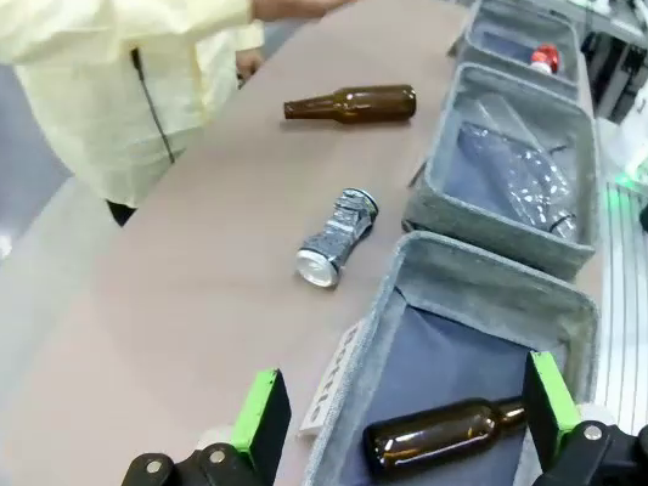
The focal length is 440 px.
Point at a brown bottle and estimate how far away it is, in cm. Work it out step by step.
Position in the image: (368, 102)
Endpoints: (284, 109), (414, 102)
Size in the image = √((414 - 284)² + (109 - 102)²) = 130 px
Real size ≈ 18.9 cm
Depth = focal length × real size / size in the image = 440 × 18.9 / 130 = 64.0 cm
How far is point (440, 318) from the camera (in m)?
0.462
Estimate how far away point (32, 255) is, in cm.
125.8
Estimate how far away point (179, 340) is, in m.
0.423
